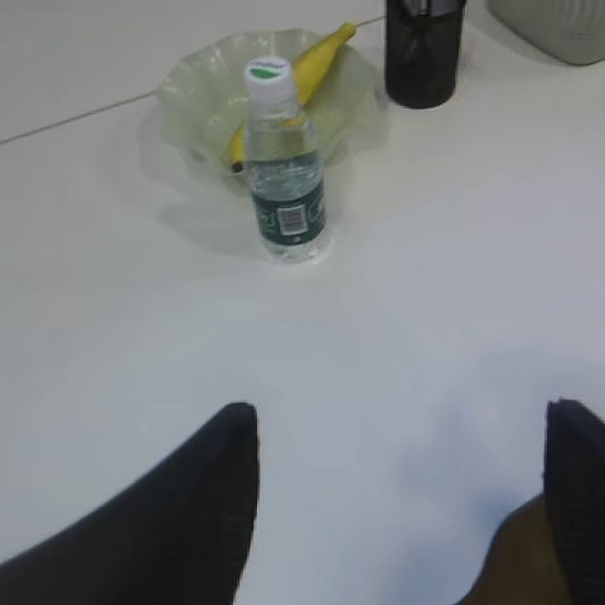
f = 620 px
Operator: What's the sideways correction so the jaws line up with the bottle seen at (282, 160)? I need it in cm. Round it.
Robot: 8 centimeters to the left
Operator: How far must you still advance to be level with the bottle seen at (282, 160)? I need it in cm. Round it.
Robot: 36 centimeters
